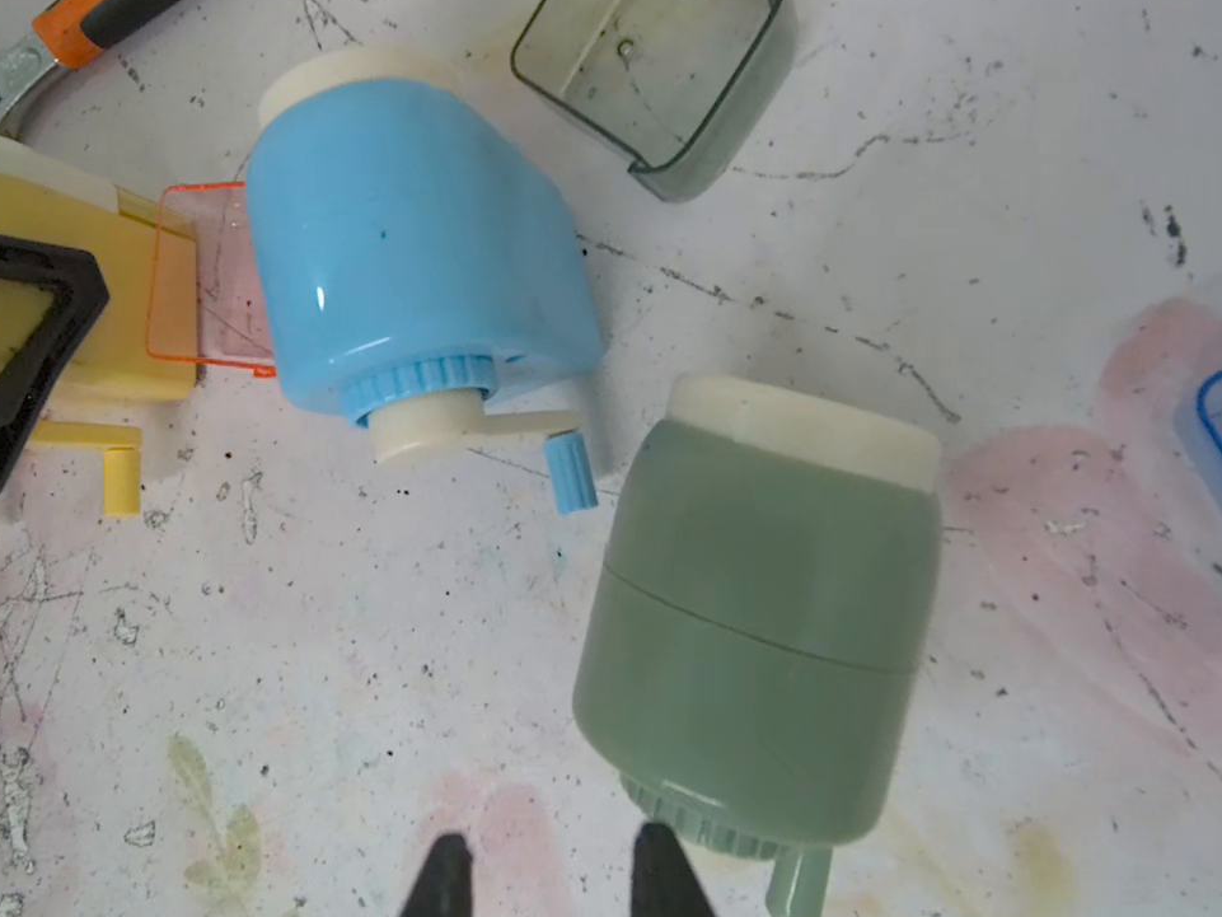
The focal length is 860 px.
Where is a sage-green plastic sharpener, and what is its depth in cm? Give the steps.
Location: (767, 609)
Opposite edges: (591, 609), (912, 689)
Apparent size = √((912 − 591)² + (689 − 609)²) = 331 px
Physical size ≈ 5.4 cm
Depth = focal length × physical size / apparent size = 860 × 5.4 / 331 = 14.0 cm
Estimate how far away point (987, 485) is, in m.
0.199
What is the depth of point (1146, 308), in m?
0.189
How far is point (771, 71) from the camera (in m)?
0.226
